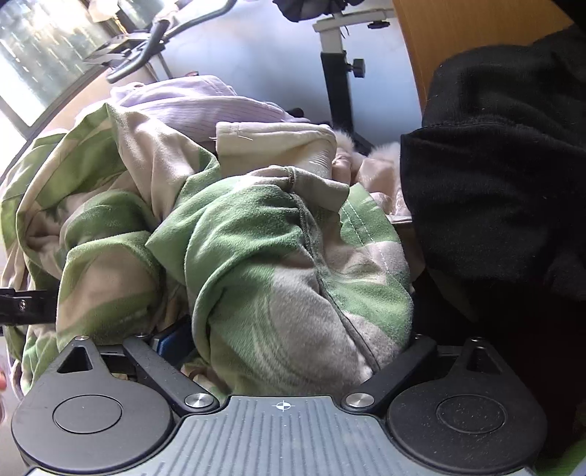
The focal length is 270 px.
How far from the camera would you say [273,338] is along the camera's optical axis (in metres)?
0.081

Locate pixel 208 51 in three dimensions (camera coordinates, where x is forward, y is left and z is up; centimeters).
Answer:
(96.3, 33.8, 85.8)

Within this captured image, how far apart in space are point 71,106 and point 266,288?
130.9cm

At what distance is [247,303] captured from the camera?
0.086m

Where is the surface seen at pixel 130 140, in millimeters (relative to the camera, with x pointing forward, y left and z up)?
(132, 89, 60)

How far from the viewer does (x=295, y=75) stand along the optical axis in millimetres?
971

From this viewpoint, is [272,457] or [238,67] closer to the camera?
[272,457]

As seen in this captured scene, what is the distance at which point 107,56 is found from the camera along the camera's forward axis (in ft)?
1.978

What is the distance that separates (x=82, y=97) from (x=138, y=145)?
122.1cm

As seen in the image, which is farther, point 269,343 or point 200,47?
point 200,47

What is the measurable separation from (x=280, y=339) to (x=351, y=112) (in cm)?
83.9

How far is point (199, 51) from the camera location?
3.161 ft

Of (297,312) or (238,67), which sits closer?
(297,312)

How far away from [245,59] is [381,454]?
4.151 ft

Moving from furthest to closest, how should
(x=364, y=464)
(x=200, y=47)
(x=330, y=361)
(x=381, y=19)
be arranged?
(x=200, y=47) → (x=381, y=19) → (x=330, y=361) → (x=364, y=464)

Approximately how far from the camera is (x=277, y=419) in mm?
51

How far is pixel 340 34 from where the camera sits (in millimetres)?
552

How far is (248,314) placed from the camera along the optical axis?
3.36 inches

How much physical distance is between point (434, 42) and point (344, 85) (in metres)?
0.421

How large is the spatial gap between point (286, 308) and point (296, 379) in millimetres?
24

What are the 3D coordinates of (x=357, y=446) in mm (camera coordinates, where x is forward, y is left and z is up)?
(41, -14, -40)

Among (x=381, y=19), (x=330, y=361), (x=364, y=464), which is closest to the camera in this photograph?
(x=364, y=464)

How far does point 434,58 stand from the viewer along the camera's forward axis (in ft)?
1.025
